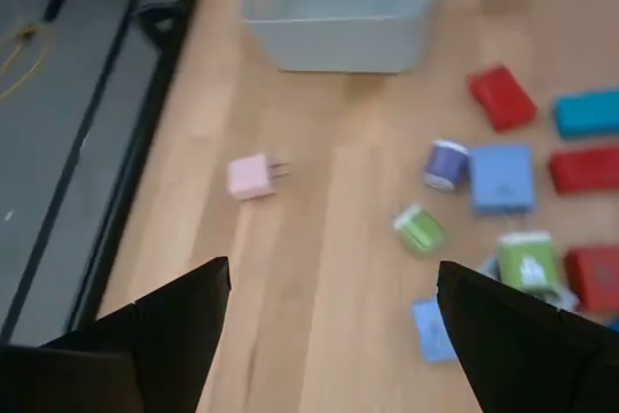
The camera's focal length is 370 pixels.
In the image, does the translucent grey-blue bin seen at (353, 36) appear up or down from the light blue block seen at (612, 110)? up
Which direction, right or left, gets the light blue block seen at (612, 110) over to the translucent grey-blue bin seen at (353, 36)? left
If we drive the gripper forward 160 millimetres, do the fingertips go past the point where they'd be even with the light blue block seen at (612, 110)? no
